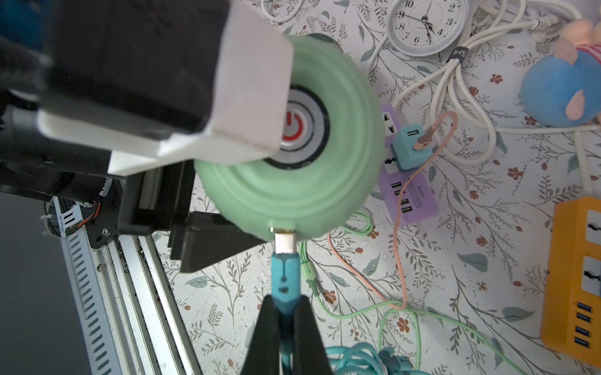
Of the surface at <411, 344> and the teal plug at pixel <284, 276>, the more distant from the viewpoint is the surface at <411, 344>.
The distance from the camera to the surface at <324, 11> is 44.8 centimetres.
In terms of distance to the camera, between the surface at <233, 187> and the surface at <520, 122> the larger belongs to the surface at <520, 122>.
The camera's distance to the surface at <243, 316> comes out to 31.6 centimetres.
The straight-line distance between the surface at <398, 90> and the teal plug at pixel <284, 276> is 38.4 centimetres.
The distance of the surface at <542, 238> from the surface at <411, 344> is about 19.9 centimetres.
When the surface at <542, 238> and the surface at <398, 90> are compared by camera distance, the farther is the surface at <398, 90>.
